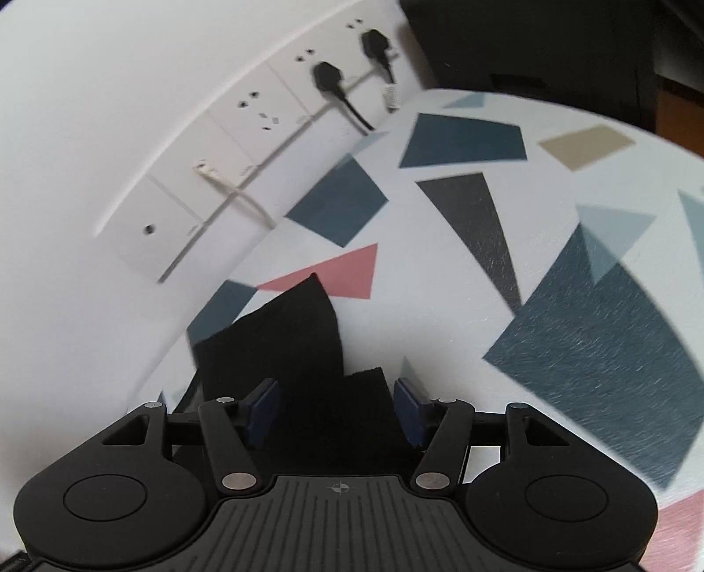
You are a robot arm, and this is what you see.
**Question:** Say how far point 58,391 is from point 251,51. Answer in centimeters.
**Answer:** ~46.7 centimeters

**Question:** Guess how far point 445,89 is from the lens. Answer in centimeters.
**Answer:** ~35.1 centimeters

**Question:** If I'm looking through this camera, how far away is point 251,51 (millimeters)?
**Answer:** ~258 millimeters

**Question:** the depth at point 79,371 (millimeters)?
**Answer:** ~314 millimeters

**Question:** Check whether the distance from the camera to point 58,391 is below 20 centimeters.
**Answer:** No

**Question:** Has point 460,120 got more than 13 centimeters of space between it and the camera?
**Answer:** Yes

